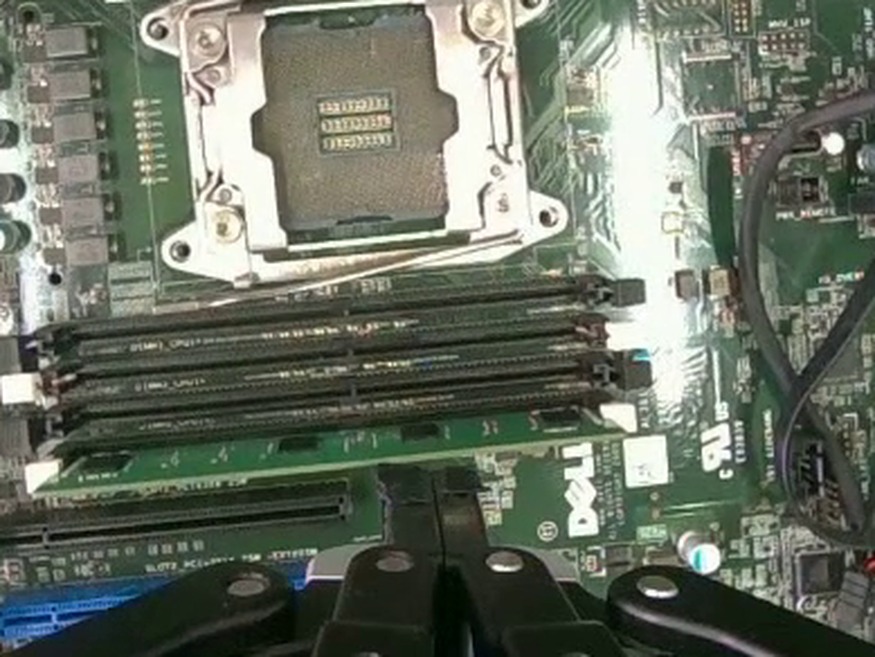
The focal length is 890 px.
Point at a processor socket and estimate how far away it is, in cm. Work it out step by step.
Location: (354, 97)
Opposite edges: (187, 133), (518, 105)
Span in pixels = sqrt((518 - 187)**2 + (133 - 105)**2) = 332 px
Real span ~ 8.4 cm
Depth = focal length * real span / span in pixels = 890 * 8.4 / 332 = 22.5 cm
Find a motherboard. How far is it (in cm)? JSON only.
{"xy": [257, 142], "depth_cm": 22.2}
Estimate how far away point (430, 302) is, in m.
0.227
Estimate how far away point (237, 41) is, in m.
0.217
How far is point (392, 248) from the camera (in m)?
0.227
